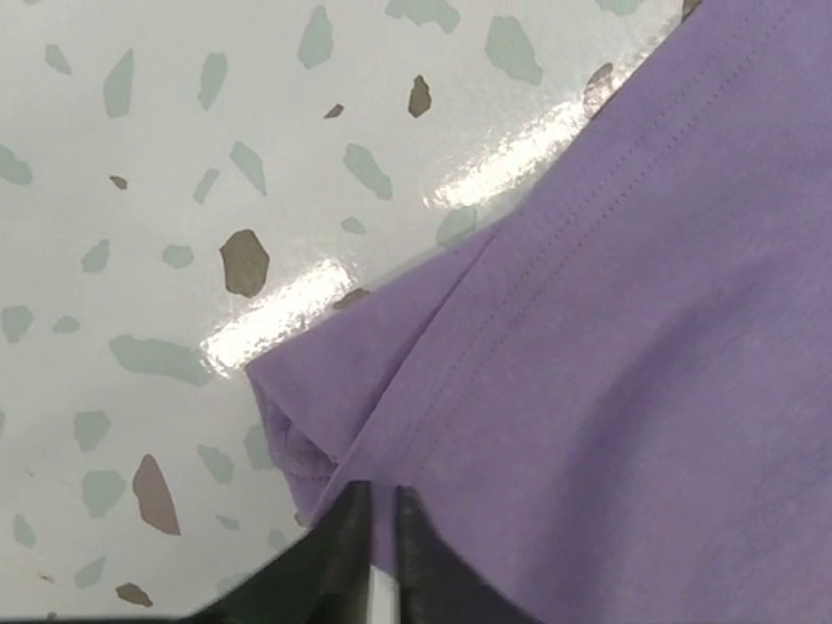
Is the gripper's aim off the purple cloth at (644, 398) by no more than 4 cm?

No.

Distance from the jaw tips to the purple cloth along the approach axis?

~3.2 cm.

